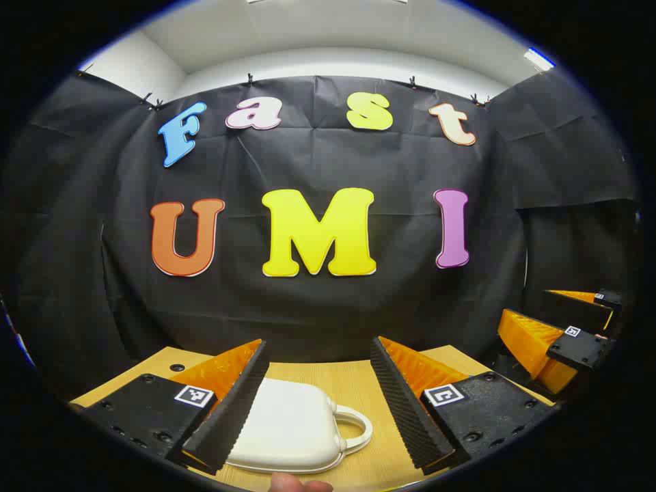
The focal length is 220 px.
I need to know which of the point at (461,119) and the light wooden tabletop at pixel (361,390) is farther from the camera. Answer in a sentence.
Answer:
Of the point at (461,119) and the light wooden tabletop at pixel (361,390), the one with the larger depth is the point at (461,119).
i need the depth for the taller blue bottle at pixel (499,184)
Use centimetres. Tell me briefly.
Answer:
This photo doesn't show any taller blue bottle.
